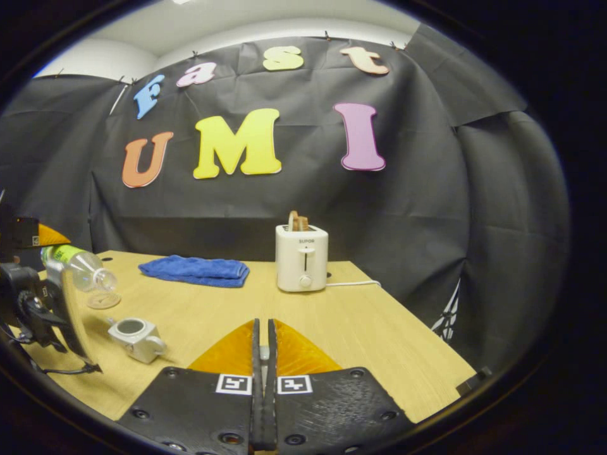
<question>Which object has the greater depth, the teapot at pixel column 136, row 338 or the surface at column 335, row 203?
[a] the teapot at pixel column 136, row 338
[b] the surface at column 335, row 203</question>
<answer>b</answer>
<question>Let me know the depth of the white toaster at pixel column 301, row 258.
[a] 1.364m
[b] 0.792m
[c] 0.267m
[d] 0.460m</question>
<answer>d</answer>
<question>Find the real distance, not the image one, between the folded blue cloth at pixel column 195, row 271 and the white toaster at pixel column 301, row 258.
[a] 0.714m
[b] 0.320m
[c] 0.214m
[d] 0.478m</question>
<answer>b</answer>
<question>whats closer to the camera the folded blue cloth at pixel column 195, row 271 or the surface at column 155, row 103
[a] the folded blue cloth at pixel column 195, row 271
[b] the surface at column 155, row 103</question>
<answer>a</answer>
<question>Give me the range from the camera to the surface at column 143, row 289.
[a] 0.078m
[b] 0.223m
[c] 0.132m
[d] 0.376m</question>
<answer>d</answer>
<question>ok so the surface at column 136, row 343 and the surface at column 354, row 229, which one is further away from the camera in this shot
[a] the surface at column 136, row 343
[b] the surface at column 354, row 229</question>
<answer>b</answer>
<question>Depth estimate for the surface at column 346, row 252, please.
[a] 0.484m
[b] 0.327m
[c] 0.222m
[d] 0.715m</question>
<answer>d</answer>
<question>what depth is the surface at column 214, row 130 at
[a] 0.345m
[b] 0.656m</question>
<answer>b</answer>
